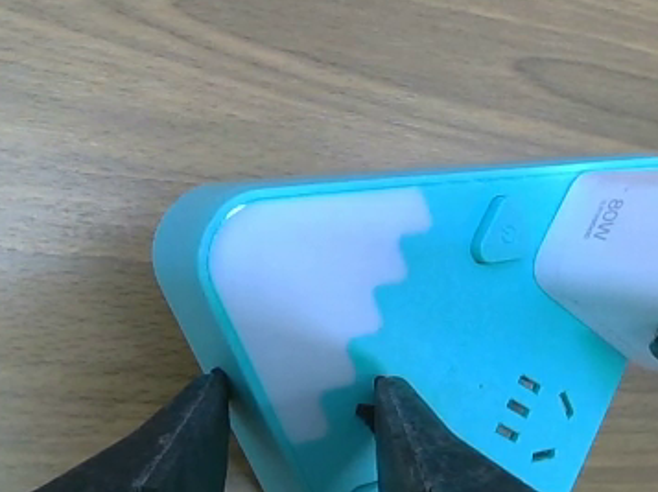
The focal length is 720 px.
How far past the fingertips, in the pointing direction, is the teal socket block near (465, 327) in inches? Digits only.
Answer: 0.6
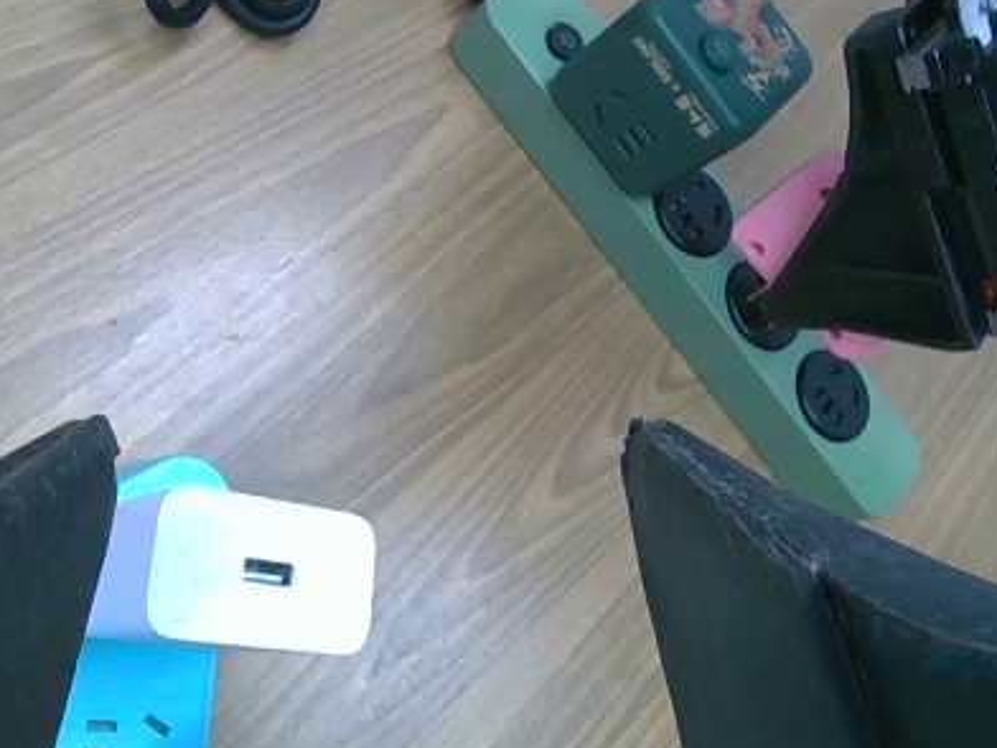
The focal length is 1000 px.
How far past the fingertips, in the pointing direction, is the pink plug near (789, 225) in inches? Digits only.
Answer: 6.2
